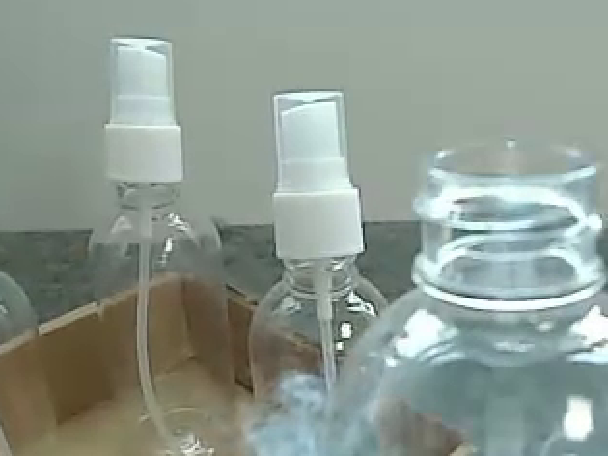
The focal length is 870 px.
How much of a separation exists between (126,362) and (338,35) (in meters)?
0.212

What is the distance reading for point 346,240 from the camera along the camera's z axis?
0.229 meters

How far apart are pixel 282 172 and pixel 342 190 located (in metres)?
0.016

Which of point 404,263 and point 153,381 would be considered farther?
point 404,263

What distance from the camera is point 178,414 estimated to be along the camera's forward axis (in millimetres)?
302

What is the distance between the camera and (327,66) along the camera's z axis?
44.0 centimetres

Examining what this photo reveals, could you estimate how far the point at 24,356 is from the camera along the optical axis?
26.6 centimetres

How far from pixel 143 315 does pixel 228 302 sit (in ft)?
0.171

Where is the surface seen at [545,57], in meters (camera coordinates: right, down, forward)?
(0.122, -0.087, 0.438)

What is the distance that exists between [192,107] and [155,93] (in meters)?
0.183

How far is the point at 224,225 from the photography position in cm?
47.5

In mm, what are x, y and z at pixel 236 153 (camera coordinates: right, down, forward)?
(-34, -38, 458)

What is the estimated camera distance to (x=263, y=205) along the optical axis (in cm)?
47.1

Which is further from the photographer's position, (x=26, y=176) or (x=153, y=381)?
(x=26, y=176)

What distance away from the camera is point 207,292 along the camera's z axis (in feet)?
0.957

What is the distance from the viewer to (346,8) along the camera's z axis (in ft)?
1.405

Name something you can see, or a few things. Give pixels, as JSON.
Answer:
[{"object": "upright clear bottle", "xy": [508, 424]}]
